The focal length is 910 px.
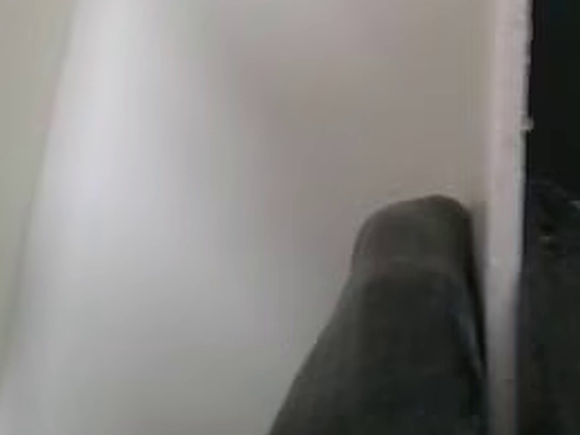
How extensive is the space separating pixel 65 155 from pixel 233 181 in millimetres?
28

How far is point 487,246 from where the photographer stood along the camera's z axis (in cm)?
7.7

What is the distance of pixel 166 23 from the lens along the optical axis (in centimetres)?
15.8

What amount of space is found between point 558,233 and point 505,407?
15 mm

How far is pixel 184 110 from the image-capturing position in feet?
0.502

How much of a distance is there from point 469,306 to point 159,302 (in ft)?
0.271

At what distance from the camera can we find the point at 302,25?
0.153m

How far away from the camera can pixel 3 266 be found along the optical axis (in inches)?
5.77

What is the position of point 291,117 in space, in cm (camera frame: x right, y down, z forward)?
(0.0, -1.6, 14.9)

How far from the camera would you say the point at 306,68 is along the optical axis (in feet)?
0.494

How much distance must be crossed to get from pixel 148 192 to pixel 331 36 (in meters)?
0.039

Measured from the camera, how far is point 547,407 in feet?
0.204

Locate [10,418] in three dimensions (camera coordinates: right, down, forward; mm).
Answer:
(-41, 30, 143)

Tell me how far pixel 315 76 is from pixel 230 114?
0.050ft

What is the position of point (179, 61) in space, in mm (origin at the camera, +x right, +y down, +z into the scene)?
(-18, -27, 156)

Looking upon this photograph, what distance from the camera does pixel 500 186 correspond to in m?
0.081

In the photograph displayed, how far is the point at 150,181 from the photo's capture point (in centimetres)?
15.0
